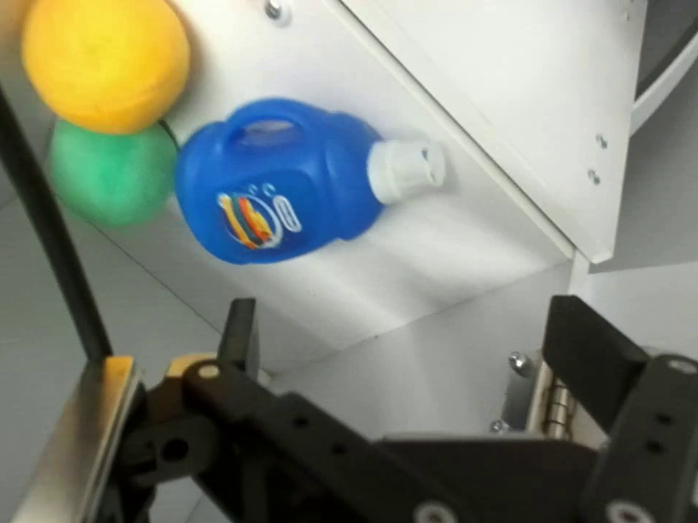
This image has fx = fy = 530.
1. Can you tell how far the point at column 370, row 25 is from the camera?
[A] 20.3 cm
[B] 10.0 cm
[A] 20.3 cm
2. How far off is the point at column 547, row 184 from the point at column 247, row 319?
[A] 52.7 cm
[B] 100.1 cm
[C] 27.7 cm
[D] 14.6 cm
[D] 14.6 cm
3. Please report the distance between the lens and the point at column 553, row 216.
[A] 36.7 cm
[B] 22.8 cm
[B] 22.8 cm
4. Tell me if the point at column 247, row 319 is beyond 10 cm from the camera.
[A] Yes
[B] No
[A] Yes
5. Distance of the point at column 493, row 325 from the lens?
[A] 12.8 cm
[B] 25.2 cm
[B] 25.2 cm
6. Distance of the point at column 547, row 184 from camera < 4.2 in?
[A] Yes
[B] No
[B] No
